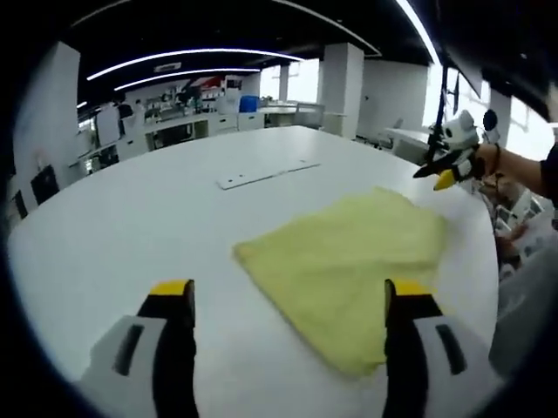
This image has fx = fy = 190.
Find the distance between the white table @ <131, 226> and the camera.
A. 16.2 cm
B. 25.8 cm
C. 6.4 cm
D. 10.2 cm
B. 25.8 cm

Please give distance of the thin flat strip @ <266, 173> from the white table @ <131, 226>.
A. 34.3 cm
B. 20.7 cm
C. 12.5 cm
A. 34.3 cm

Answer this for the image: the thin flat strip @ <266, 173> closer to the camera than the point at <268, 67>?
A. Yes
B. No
A. Yes

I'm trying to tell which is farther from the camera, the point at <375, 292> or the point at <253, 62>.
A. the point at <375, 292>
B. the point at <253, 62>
B. the point at <253, 62>

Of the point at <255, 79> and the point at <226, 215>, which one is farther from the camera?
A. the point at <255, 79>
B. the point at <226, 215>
A. the point at <255, 79>

